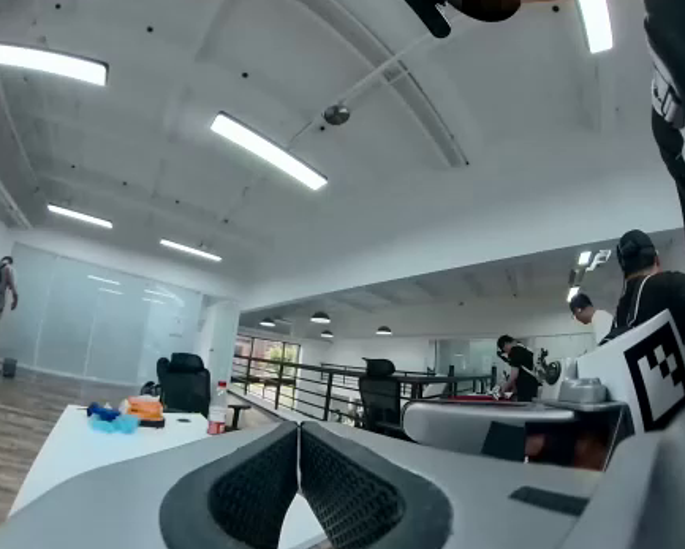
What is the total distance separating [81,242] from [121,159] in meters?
2.229

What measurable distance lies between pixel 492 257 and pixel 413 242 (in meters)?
0.962

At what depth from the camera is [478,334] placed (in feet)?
19.690

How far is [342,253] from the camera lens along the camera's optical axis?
379.8 cm

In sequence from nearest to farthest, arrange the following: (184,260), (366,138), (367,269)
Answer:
1. (366,138)
2. (367,269)
3. (184,260)

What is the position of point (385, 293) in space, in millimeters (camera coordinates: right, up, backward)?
(1071, -463, -5994)

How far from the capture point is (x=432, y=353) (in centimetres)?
635.2

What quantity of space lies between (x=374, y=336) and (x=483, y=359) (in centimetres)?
321.6

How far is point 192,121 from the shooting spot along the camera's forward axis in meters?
2.493

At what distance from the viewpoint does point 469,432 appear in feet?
0.366

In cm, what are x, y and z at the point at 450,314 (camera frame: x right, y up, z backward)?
(296.7, -102.4, -638.0)

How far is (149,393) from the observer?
8.171 ft

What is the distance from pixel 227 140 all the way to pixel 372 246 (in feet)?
8.242

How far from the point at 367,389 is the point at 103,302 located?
17.237ft

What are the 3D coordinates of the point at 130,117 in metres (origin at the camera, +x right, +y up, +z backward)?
(-2.693, 2.259, -2.193)

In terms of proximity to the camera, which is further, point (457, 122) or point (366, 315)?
point (366, 315)

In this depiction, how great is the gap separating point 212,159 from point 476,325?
699.6 centimetres

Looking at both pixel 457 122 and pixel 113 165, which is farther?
pixel 113 165

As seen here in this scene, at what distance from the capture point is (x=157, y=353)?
393.7 centimetres

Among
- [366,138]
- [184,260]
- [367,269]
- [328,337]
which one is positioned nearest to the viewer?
[366,138]

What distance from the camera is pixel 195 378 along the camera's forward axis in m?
1.722

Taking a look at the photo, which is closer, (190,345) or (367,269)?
(367,269)

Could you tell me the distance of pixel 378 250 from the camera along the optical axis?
10.909ft
